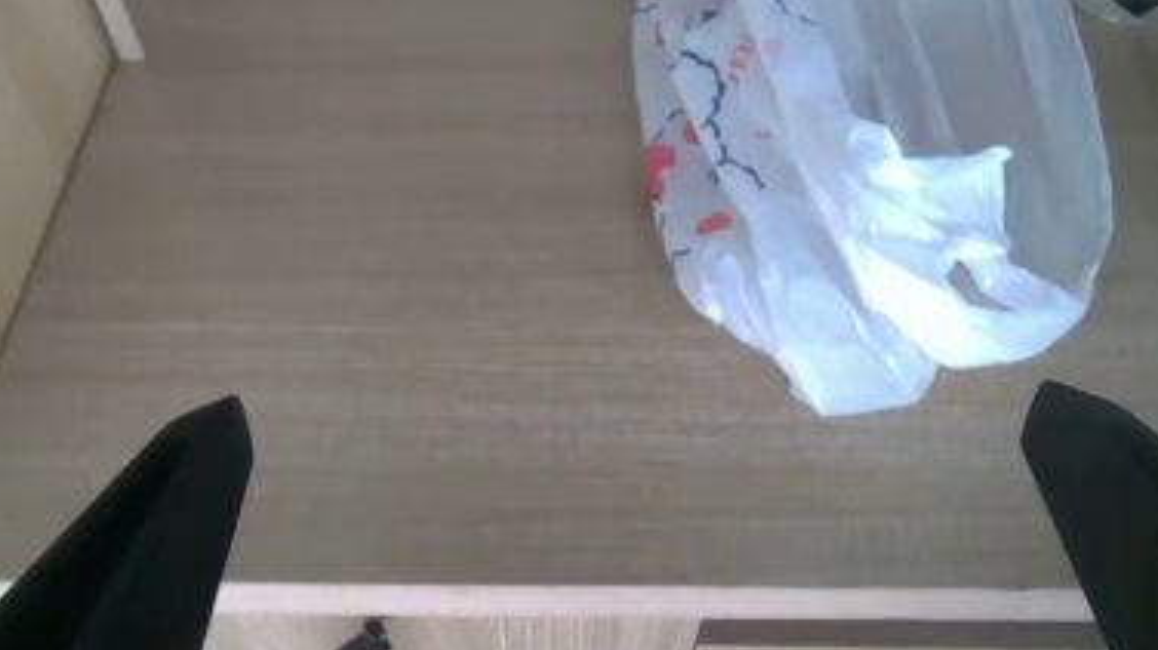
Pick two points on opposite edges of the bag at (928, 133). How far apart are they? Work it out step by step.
Actual size ≈ 21.1 cm
Edge pixels: (649, 172), (1101, 110)
Size in pixels = √((1101 - 649)² + (172 - 110)²) = 456 px
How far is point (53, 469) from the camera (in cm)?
41.1
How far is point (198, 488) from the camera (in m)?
0.111
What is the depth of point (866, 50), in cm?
55.2
